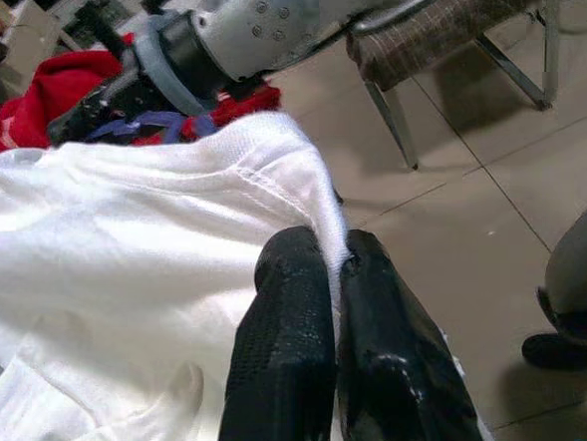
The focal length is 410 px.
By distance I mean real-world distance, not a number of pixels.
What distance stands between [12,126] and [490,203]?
92.2 cm

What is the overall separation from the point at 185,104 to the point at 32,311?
0.136 m

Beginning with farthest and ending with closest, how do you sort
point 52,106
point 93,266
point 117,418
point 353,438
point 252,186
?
point 52,106, point 117,418, point 93,266, point 252,186, point 353,438

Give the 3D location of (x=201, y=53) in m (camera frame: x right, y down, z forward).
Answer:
(-0.050, -0.090, 0.218)

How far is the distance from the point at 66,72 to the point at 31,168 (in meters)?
0.376

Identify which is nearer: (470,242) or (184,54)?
(184,54)

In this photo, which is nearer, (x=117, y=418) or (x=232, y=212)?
(x=232, y=212)

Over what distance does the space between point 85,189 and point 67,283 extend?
0.130ft

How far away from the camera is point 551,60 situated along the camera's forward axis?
0.918 metres

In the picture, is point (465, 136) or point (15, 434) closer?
point (15, 434)

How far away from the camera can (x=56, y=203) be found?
16.0cm

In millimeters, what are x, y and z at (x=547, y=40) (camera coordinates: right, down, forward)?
(559, -396, 889)

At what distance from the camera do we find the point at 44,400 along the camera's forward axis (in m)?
0.213

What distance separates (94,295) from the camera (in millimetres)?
157

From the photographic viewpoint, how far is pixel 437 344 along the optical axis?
6.2 centimetres

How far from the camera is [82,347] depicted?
21.0cm

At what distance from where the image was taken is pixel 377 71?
0.890 metres

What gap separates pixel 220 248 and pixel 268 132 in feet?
0.125

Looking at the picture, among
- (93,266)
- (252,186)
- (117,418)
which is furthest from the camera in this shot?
(117,418)

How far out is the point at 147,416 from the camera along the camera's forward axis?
20.2cm

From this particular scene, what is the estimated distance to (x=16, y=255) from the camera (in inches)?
6.54

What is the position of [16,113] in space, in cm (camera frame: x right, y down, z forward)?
(-31.5, -12.2, 45.5)

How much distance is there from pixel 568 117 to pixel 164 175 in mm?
1120
